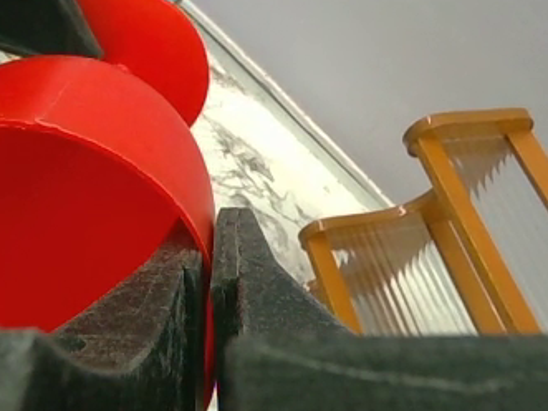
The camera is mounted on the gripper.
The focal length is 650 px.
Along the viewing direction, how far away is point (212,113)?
81.9 centimeters
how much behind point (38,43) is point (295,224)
52.1 centimeters
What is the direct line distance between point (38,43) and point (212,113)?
58.2 centimeters
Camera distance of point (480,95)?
66.3 centimeters
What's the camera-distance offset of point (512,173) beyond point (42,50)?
27.0 centimeters
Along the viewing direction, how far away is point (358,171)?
83.7 centimeters
